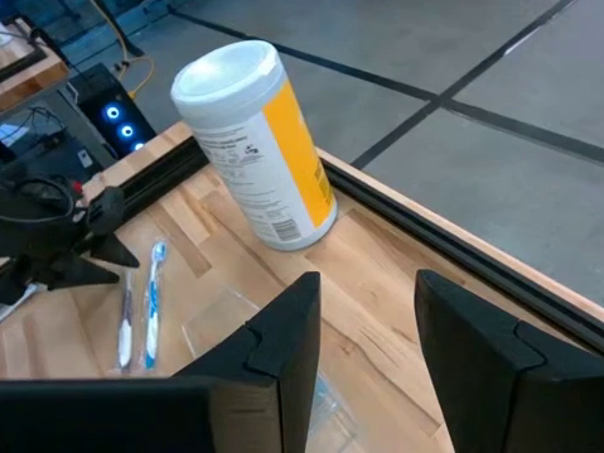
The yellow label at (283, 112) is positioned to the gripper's left.
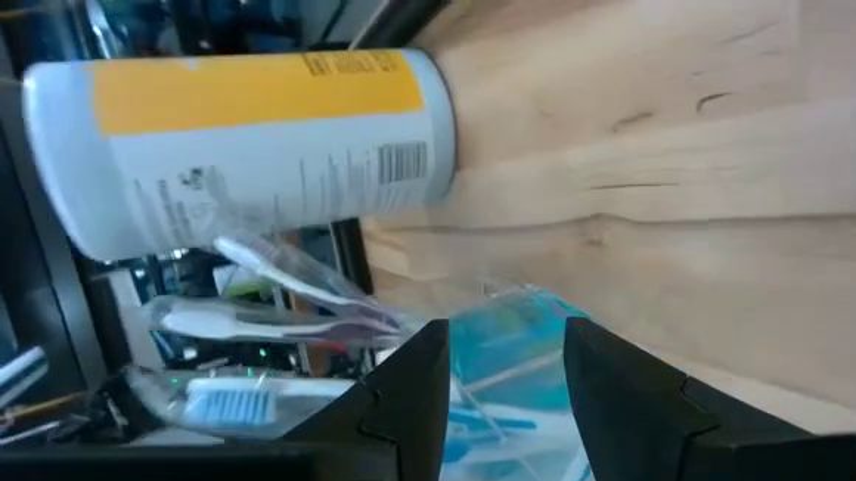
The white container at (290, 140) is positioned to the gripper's left.
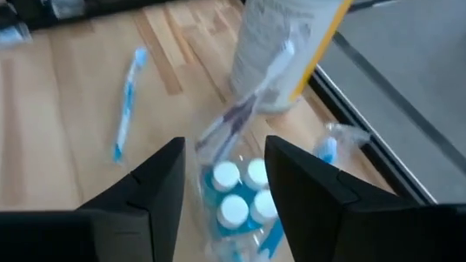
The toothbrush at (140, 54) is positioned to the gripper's left.
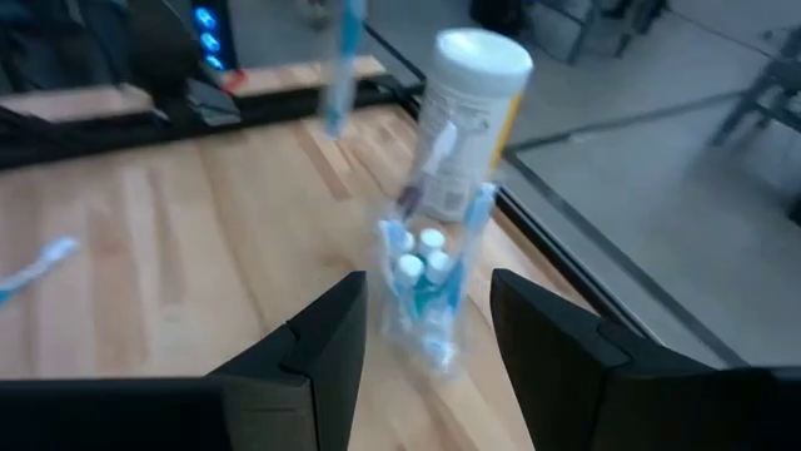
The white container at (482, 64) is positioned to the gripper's right.
